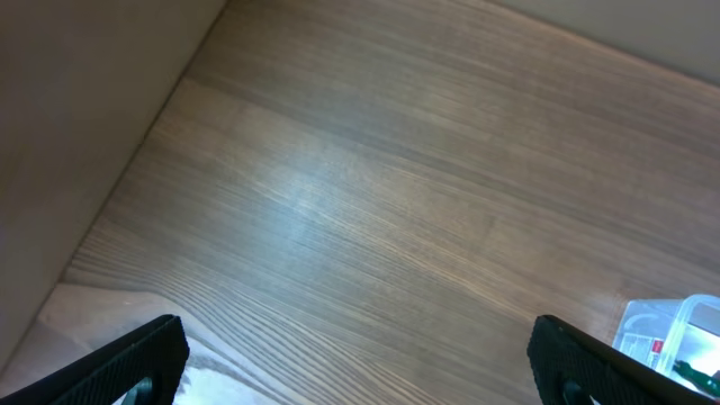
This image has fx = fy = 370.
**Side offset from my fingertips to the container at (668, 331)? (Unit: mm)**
280 right

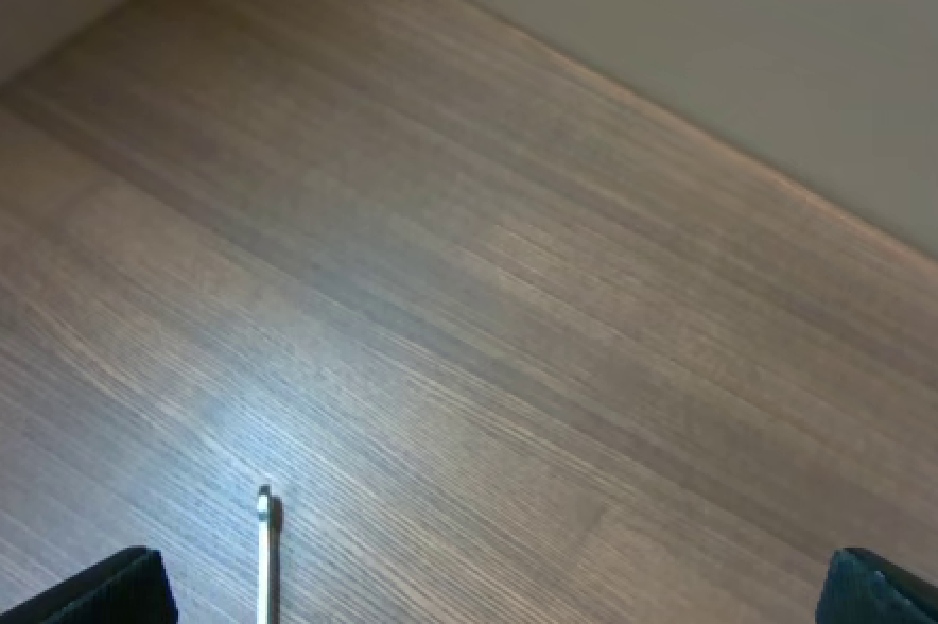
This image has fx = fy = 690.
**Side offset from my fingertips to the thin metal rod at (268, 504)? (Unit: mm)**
119 left

